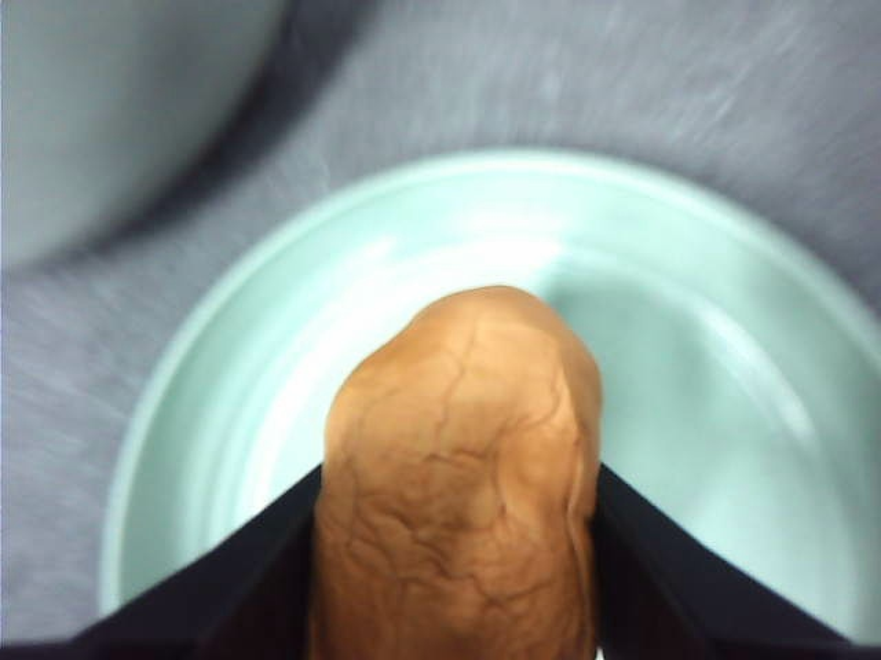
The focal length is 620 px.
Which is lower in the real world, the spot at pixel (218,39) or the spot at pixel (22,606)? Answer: The spot at pixel (22,606)
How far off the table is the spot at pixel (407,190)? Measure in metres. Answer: About 0.023 metres
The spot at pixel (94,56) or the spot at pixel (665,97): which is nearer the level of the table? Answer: The spot at pixel (665,97)
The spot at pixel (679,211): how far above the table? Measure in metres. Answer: About 0.023 metres
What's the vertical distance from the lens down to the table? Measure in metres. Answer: About 0.174 metres
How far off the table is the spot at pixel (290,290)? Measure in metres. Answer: About 0.017 metres
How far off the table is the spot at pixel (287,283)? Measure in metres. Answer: About 0.019 metres
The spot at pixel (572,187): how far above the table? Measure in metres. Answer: About 0.021 metres
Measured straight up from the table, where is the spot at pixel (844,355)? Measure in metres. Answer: About 0.021 metres
